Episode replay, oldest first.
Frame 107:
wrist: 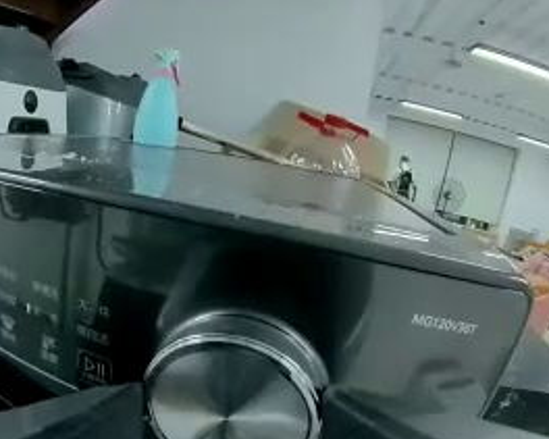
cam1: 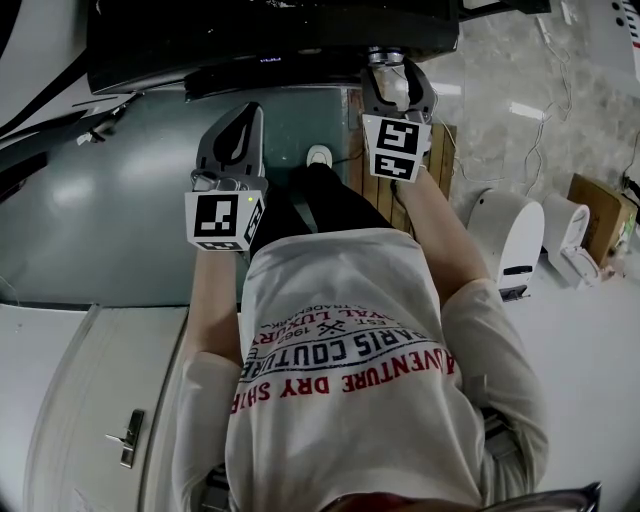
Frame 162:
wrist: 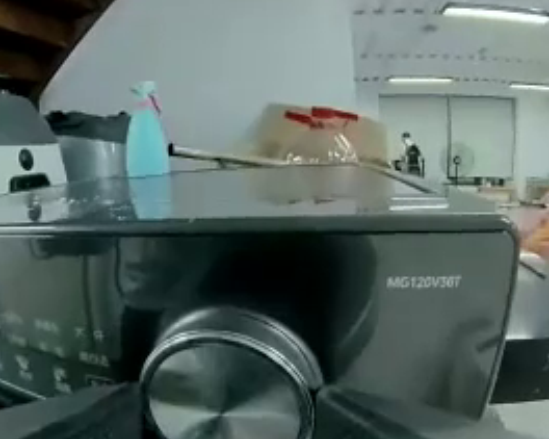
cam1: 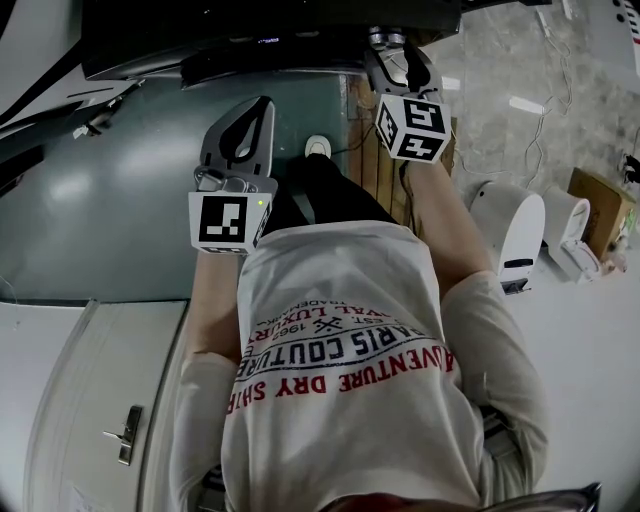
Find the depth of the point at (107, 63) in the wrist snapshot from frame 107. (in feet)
5.0 feet
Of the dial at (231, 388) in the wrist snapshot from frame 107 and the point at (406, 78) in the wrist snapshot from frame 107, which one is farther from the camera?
the point at (406, 78) in the wrist snapshot from frame 107
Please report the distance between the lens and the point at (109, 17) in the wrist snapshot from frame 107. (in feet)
4.7 feet
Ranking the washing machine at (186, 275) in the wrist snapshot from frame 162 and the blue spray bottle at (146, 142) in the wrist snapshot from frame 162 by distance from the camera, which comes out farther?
the blue spray bottle
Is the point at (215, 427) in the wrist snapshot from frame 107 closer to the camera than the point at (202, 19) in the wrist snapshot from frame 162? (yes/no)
yes
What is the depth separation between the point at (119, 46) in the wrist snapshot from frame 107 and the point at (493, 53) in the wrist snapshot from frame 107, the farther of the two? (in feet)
3.6 feet
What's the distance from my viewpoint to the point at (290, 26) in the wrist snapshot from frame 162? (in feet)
5.0 feet
